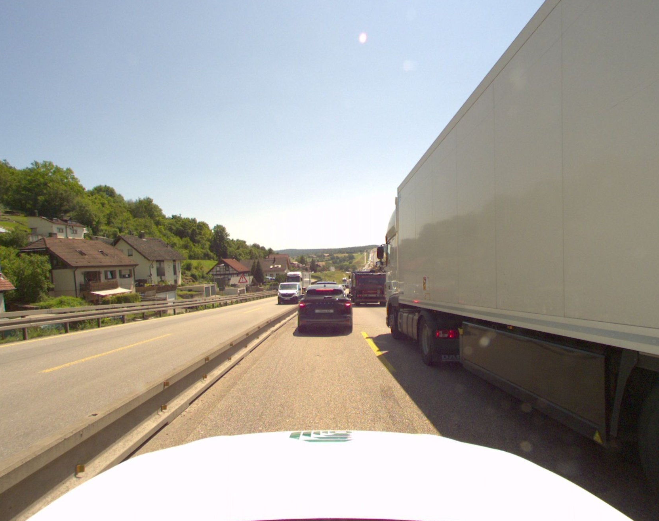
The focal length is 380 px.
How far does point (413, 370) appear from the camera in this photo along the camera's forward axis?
6826mm

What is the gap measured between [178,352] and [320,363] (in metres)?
3.84

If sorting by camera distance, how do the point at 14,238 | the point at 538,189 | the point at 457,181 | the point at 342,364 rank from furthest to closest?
1. the point at 14,238
2. the point at 342,364
3. the point at 457,181
4. the point at 538,189

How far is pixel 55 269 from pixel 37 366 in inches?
1848

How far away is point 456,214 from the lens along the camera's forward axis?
562 centimetres

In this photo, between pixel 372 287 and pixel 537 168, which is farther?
pixel 372 287

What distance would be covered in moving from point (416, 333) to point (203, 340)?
6.26 m

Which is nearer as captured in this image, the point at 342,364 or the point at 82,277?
the point at 342,364

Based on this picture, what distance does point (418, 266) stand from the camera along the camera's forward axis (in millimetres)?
7712

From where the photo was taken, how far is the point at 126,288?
55.4 metres

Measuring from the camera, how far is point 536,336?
400 centimetres

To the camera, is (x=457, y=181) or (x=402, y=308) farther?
(x=402, y=308)

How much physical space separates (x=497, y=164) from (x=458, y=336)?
125 inches

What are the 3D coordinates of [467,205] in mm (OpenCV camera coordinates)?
(1836, -718, 5235)

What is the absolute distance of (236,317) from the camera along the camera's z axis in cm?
1954

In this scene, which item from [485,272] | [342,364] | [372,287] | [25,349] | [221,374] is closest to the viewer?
[485,272]

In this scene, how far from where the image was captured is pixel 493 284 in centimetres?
441

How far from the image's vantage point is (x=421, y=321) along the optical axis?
778 centimetres

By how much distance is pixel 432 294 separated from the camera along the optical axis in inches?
268

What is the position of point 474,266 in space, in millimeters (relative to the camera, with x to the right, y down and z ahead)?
(1854, 81, 4980)

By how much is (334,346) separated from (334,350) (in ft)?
2.77

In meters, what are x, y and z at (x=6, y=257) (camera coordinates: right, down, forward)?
(-35.71, -0.29, 41.40)

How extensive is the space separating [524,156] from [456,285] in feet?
7.45
